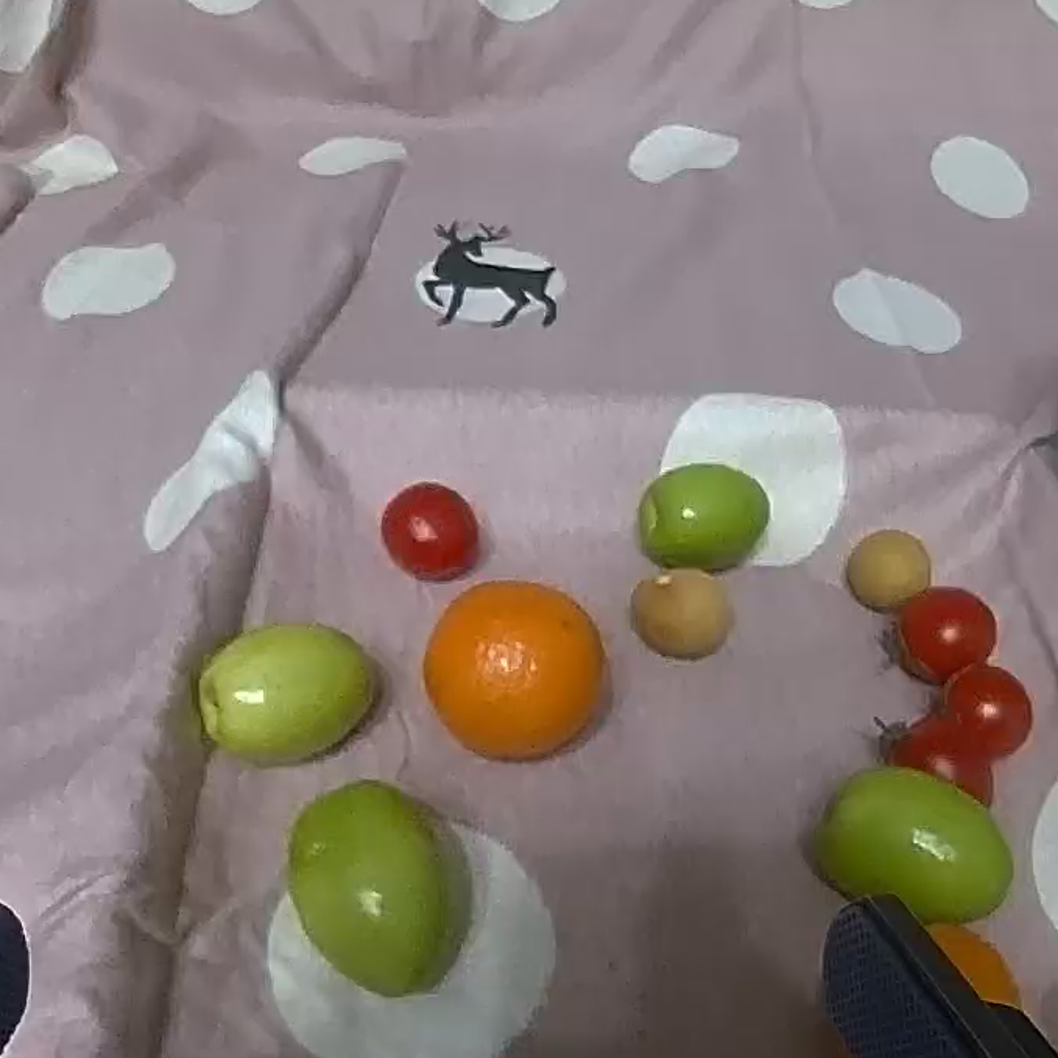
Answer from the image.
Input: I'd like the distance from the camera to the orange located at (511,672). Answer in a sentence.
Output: Along the camera's viewing axis, the orange located at (511,672) is 0.232 m out.
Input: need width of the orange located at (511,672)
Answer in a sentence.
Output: The true width of the orange located at (511,672) is 0.046 m.
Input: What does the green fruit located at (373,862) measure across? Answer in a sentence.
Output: The estimated width of the green fruit located at (373,862) is 0.039 m.
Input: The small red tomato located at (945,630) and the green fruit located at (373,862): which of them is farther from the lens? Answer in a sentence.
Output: In this photo, of the small red tomato located at (945,630) and the green fruit located at (373,862), the more distant one is the small red tomato.
